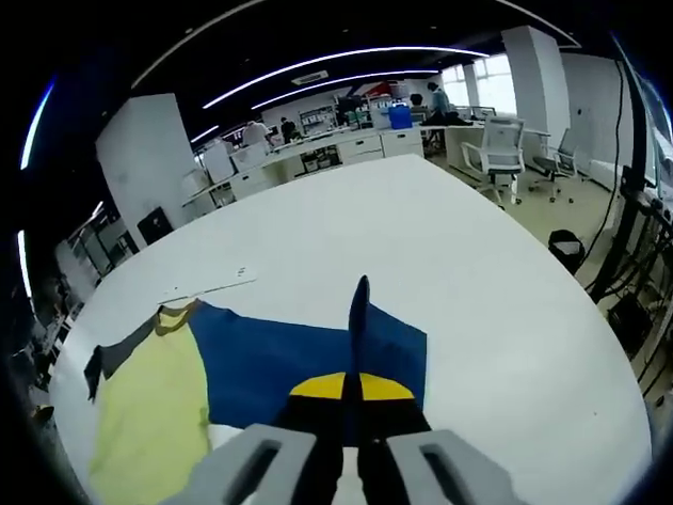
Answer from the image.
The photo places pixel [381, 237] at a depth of 35.8 cm.
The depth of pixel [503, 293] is 19.7 cm.
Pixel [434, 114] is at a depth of 189.3 cm.
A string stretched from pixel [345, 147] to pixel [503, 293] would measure 203.4 cm.
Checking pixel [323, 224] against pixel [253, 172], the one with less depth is pixel [323, 224].
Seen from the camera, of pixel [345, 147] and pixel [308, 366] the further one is pixel [345, 147].
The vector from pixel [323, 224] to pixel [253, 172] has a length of 189.7 cm.
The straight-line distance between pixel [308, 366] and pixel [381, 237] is 23.3 cm.
